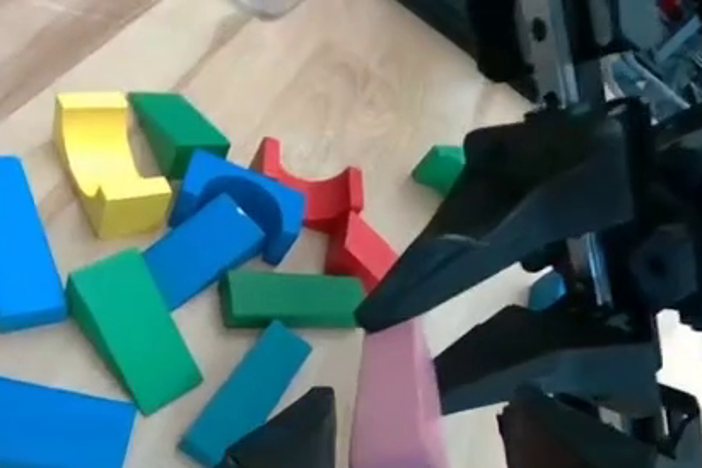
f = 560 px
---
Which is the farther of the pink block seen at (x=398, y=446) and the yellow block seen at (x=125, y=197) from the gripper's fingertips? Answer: the yellow block
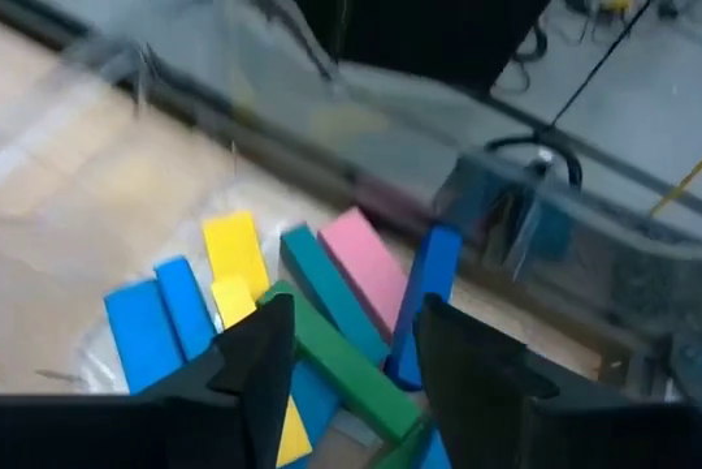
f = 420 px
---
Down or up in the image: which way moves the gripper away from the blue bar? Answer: up
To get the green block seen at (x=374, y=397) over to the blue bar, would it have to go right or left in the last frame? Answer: left
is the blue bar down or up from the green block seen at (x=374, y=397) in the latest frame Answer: up
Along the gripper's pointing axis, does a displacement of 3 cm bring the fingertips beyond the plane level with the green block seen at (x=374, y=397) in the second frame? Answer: no
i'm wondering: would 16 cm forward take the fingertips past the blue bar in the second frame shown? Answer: yes
